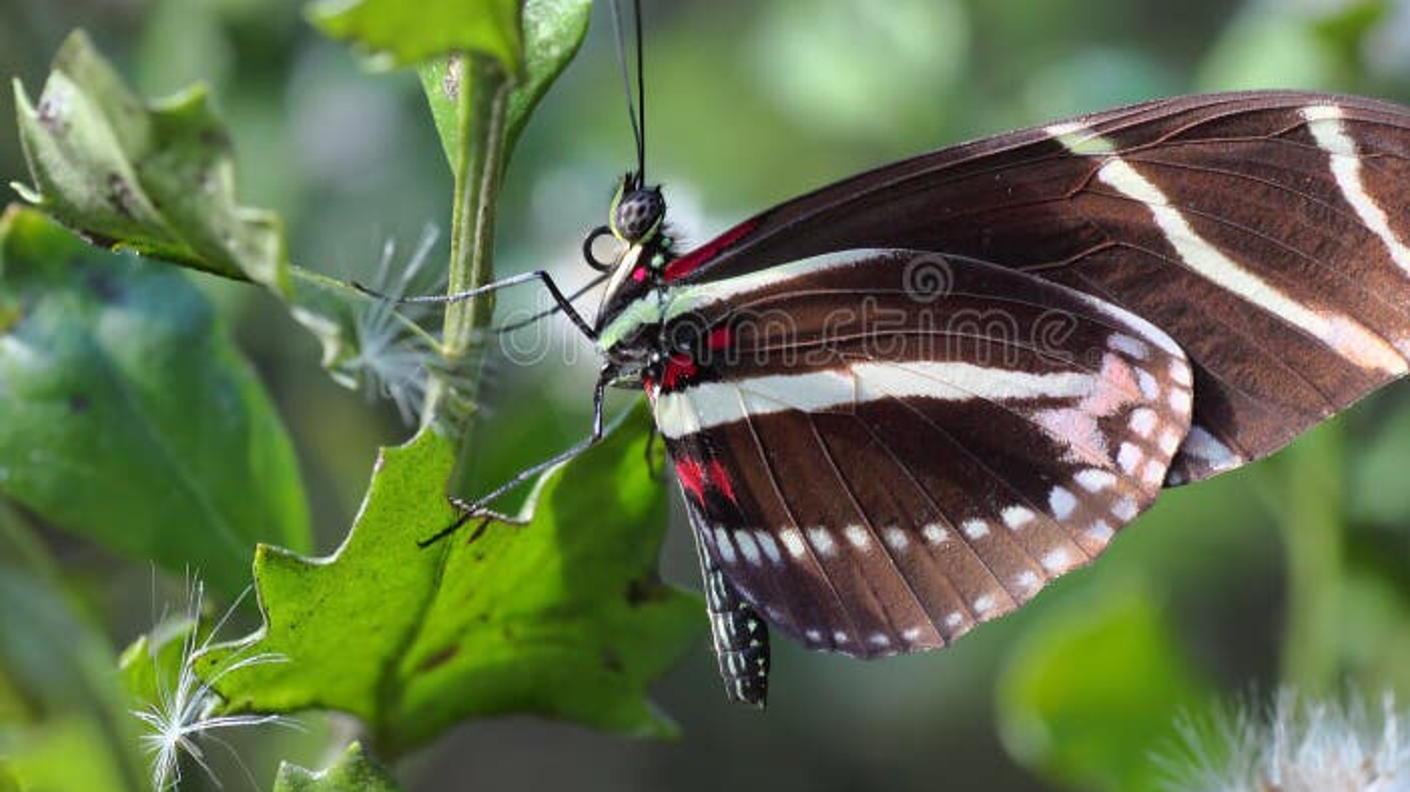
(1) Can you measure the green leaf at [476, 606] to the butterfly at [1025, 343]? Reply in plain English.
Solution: I get 3.9 cm.
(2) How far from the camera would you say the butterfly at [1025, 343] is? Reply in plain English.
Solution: The depth is 14.7 cm.
